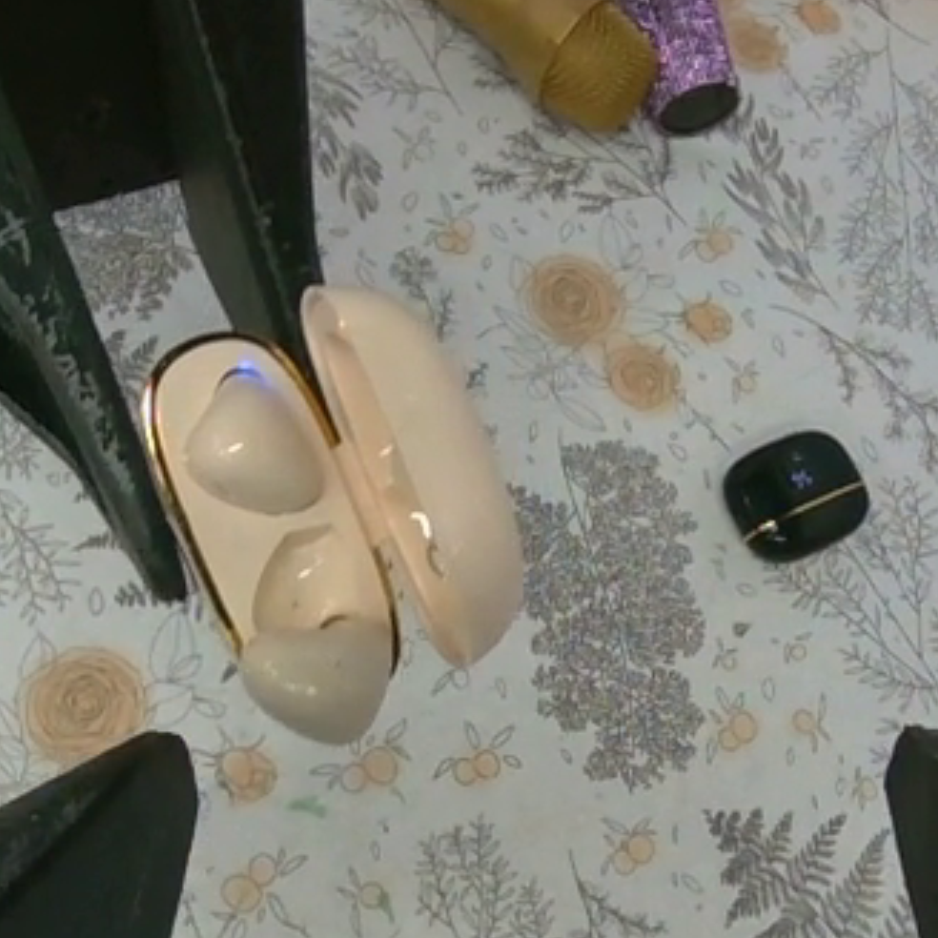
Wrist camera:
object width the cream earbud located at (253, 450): 1.8cm.
